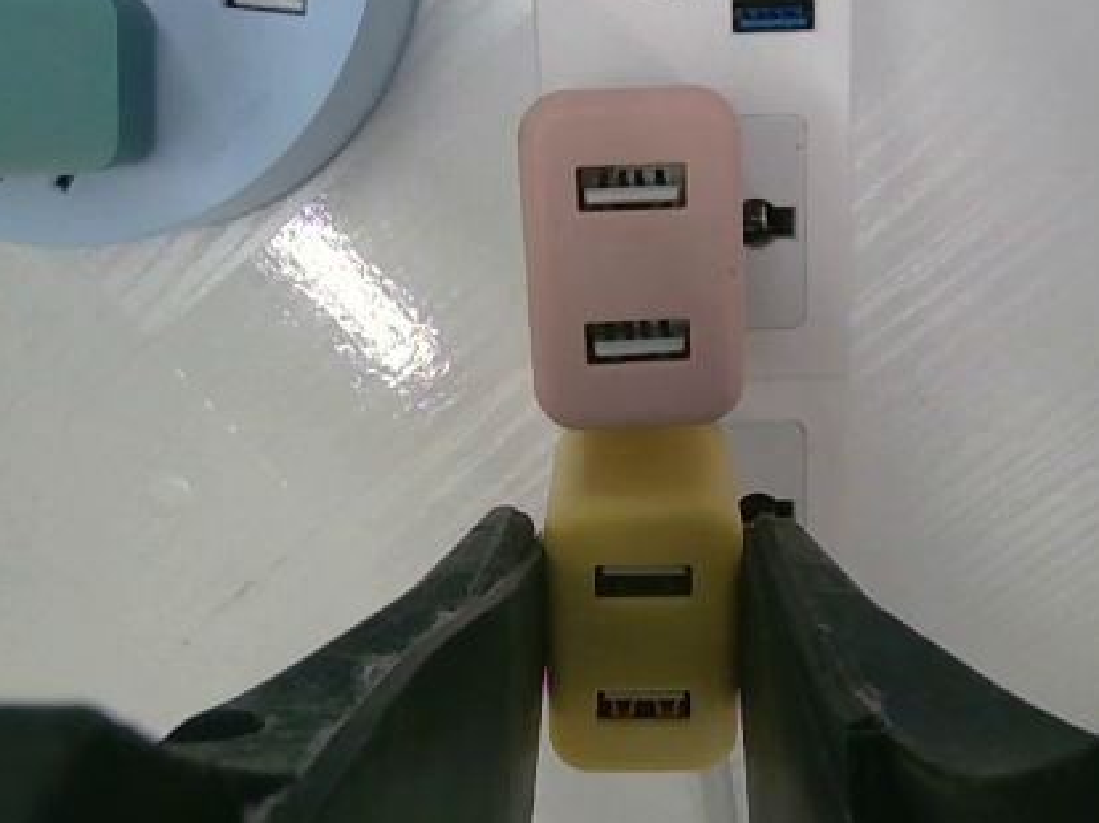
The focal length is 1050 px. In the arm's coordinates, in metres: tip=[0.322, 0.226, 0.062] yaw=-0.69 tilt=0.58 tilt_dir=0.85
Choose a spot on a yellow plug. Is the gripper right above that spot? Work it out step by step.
Yellow plug: pixel (643, 524)
Spot straight below the gripper: (644, 533)
Offset right in the picture ≈ 0.000 m
Offset up in the picture ≈ 0.010 m
Picture right, in the arm's axes = (cos(yaw), sin(yaw)) = (cos(-0.69), sin(-0.69)) = (0.771, -0.637)
Picture up, in the arm's axes = (-sin(yaw), cos(yaw)) = (0.637, 0.771)
Move = offset right × picture right + offset up × picture up = 0.000 × (0.771, -0.637) + 0.010 × (0.637, 0.771) = (0.006, 0.008) m
Target = tip + move = (0.322, 0.226) + (0.006, 0.008) = (0.328, 0.234) m
Distance to move = √(0.006² + 0.008²) = 0.010 m
Lined up (within 0.02 m)? 0.010 < 0.02, so yes
